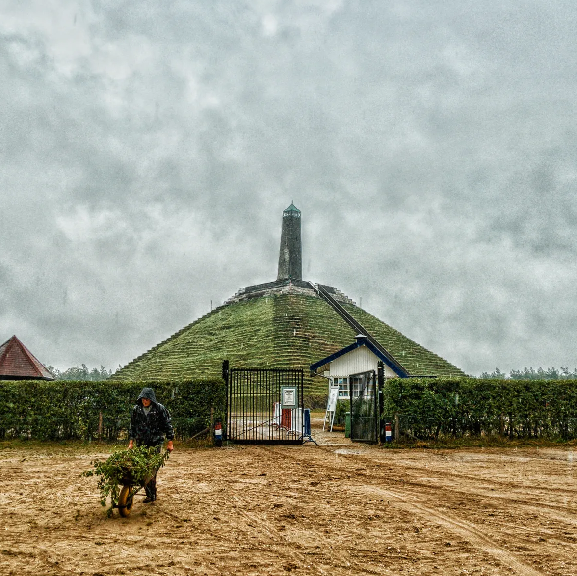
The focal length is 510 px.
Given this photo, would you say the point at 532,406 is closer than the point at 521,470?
No

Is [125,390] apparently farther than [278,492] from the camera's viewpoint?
Yes

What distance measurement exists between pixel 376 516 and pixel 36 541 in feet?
14.5

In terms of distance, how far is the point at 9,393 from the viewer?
1608 centimetres

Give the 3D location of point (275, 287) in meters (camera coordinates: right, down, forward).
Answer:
(-1.85, -0.02, 69.35)

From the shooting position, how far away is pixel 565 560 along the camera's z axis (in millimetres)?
5409

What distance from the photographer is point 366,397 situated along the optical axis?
17656 millimetres

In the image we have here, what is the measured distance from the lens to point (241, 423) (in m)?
22.3

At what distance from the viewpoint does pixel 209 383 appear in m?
16.0

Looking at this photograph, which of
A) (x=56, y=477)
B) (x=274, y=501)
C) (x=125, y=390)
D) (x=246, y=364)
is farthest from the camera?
(x=246, y=364)

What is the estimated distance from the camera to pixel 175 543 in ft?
19.3

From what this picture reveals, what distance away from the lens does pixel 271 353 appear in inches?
1877

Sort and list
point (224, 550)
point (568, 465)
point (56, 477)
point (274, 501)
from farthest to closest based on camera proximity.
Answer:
point (568, 465) → point (56, 477) → point (274, 501) → point (224, 550)

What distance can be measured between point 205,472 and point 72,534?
4883mm

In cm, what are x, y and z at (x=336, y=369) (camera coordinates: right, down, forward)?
(225, 385, 2407)

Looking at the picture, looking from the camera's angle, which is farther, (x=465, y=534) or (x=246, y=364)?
(x=246, y=364)

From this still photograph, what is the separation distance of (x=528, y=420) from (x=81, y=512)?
1465 cm

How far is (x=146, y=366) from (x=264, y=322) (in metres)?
14.2

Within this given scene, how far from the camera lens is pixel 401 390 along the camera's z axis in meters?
16.2

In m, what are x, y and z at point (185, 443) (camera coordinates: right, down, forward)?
(-3.16, 4.81, 15.64)

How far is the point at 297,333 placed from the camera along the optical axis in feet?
170

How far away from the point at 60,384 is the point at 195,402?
450 centimetres

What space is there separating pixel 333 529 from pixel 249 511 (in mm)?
1459
